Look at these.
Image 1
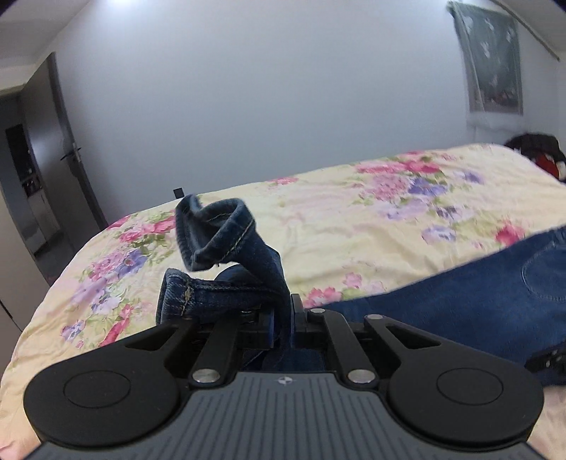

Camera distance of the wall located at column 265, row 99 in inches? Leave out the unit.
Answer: 64.4
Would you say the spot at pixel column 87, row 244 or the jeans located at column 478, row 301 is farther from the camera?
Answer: spot at pixel column 87, row 244
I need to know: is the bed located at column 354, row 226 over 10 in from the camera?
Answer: Yes
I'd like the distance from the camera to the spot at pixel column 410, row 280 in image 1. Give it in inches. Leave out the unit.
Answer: 15.0
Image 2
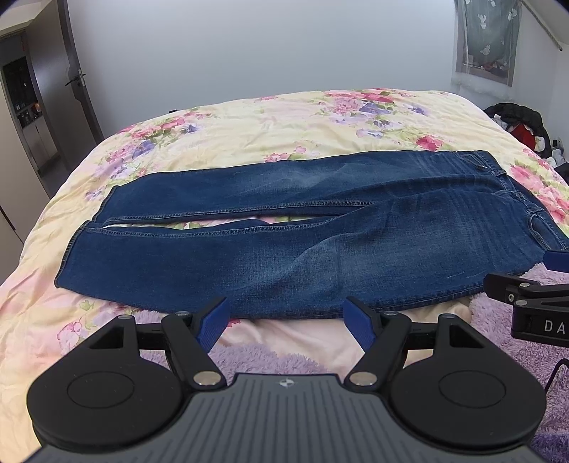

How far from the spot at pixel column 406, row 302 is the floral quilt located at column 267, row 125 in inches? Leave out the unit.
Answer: 25.9
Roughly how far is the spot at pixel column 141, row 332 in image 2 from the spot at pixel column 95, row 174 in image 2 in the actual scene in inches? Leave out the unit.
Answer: 33.1
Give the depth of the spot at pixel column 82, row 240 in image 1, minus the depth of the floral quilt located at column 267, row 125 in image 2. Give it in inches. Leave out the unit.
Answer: 48.6
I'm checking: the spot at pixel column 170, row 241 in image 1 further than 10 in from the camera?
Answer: Yes
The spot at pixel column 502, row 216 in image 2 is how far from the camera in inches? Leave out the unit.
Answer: 14.6
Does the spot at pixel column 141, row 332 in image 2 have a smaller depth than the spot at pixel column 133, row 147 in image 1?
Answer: Yes
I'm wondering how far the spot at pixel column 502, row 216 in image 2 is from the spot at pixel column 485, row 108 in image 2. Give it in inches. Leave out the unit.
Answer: 98.4
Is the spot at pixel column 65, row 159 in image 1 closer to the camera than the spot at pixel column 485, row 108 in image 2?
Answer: Yes
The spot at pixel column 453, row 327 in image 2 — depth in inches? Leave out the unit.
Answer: 3.2
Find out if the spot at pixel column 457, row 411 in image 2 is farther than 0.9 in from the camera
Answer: Yes
